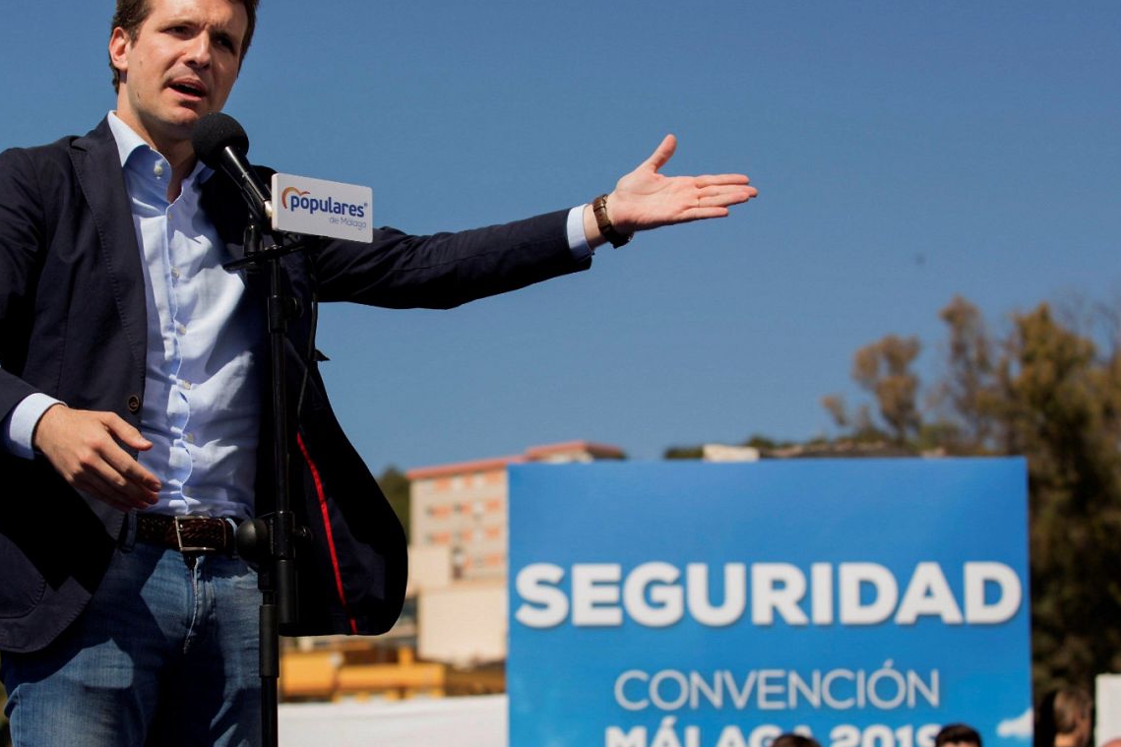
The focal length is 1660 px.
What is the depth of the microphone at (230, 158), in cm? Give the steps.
Edge pixels: (215, 112), (259, 221)
True size across the line of sight ~ 18.9 cm
Size in pixels = sqrt((259 - 215)**2 + (221 - 112)**2) = 118 px
Depth = focal length * true size / size in pixels = 1660 * 18.9 / 118 = 265.9 cm
